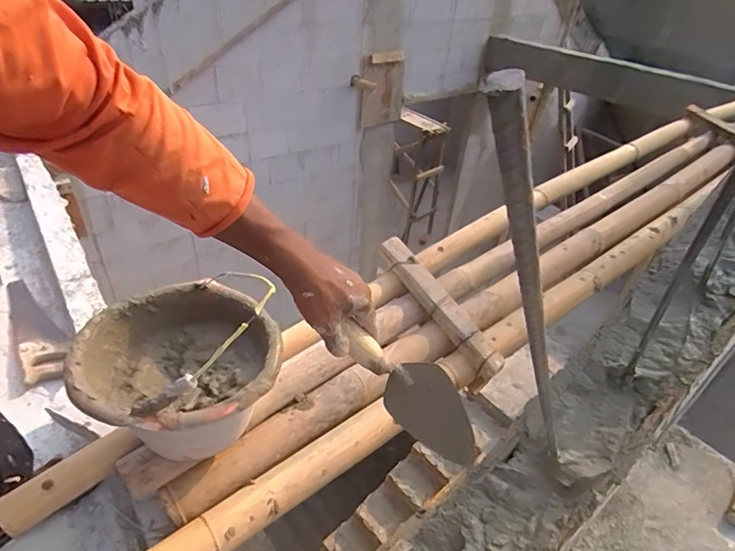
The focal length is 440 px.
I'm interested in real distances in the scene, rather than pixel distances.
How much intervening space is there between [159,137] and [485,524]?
575 millimetres

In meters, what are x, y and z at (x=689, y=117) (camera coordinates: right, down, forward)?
(1.485, -0.730, 2.043)

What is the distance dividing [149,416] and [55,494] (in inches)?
11.88

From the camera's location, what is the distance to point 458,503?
59.3cm

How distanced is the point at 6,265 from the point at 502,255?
1574mm

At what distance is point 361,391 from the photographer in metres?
0.885

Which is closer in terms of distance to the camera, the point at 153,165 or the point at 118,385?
the point at 153,165

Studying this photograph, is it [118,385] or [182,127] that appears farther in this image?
[118,385]

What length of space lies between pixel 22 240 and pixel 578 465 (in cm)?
182.4

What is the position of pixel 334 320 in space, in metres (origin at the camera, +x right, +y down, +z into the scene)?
(-0.033, 0.045, 0.442)

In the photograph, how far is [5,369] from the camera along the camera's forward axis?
43.41 inches

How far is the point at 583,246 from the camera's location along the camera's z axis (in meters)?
1.280

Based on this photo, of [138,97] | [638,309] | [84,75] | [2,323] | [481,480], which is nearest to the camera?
[84,75]

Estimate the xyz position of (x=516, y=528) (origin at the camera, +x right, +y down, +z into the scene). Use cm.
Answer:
(18.6, 31.6, 55.5)

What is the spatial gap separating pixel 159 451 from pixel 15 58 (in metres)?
0.633

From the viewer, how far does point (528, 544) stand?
53.8cm

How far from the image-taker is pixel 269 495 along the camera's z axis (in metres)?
0.732

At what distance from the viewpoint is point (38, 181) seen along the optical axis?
172.5 centimetres

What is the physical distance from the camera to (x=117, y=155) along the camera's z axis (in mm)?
336

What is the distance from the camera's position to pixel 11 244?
5.073 ft

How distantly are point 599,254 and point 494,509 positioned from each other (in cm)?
94.4

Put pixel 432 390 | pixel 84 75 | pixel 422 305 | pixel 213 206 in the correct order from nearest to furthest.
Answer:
1. pixel 84 75
2. pixel 213 206
3. pixel 432 390
4. pixel 422 305

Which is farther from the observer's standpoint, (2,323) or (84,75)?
(2,323)
